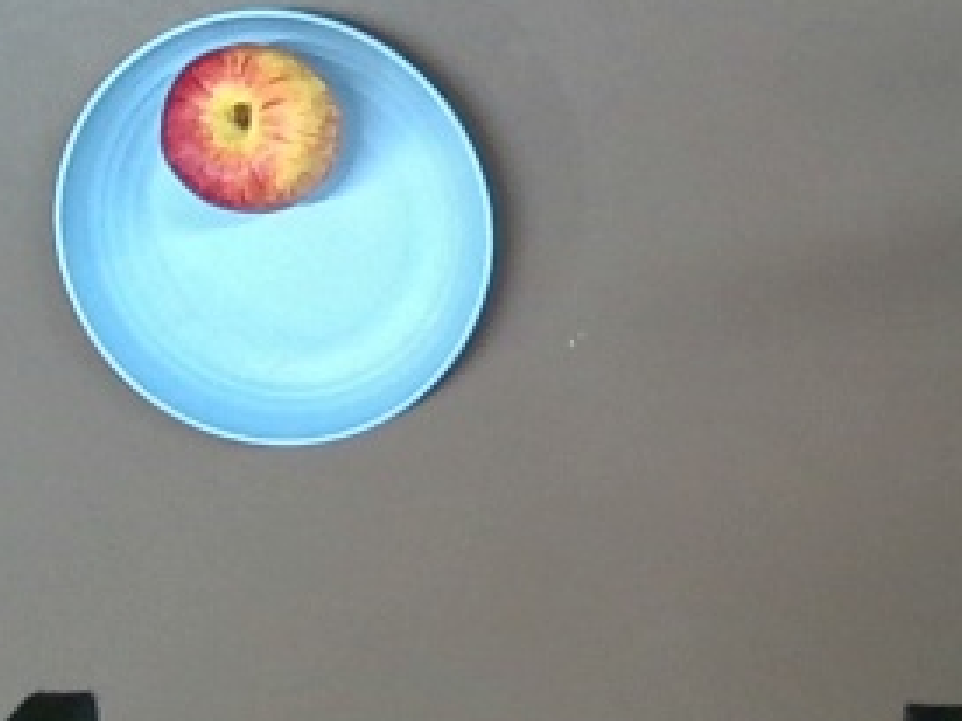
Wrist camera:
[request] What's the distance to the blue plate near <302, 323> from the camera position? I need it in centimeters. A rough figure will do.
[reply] 64cm.
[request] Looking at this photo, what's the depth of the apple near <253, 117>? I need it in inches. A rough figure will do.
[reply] 22in.
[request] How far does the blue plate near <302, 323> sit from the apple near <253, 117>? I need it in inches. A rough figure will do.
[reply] 4in.
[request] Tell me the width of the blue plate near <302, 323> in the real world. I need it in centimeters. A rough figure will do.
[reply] 20cm.
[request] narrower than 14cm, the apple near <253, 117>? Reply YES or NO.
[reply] YES.
